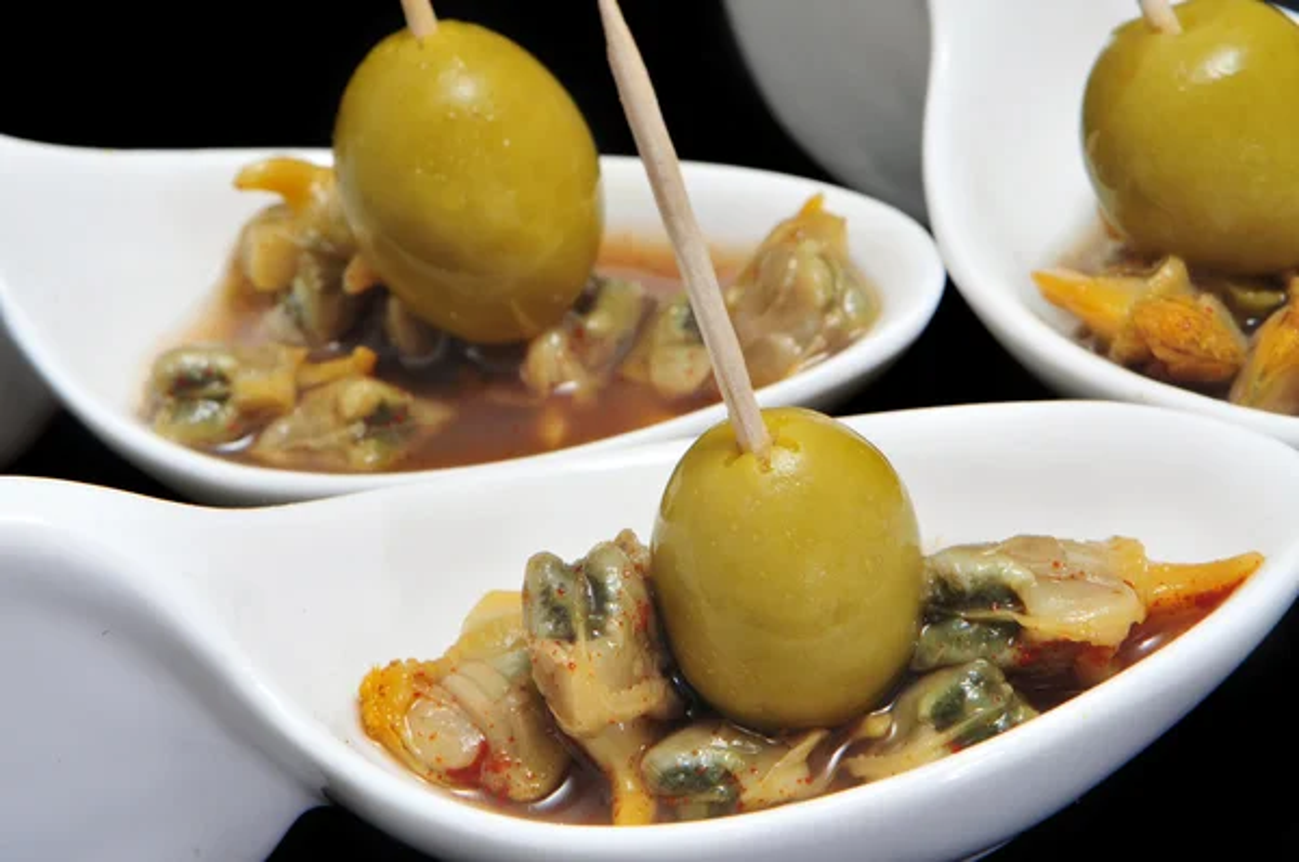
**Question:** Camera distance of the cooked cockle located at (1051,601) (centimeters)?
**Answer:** Looks like 18.1 cm.

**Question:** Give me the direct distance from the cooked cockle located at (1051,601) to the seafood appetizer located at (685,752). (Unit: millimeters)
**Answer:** About 29 mm.

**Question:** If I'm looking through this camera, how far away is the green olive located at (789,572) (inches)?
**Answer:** The green olive located at (789,572) sits about 6.8 in away.

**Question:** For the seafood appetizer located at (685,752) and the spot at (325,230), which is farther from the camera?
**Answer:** The spot at (325,230) is further away.

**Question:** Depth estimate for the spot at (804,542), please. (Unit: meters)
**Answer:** It's about 0.173 m away.

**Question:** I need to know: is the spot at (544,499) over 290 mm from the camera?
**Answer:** no

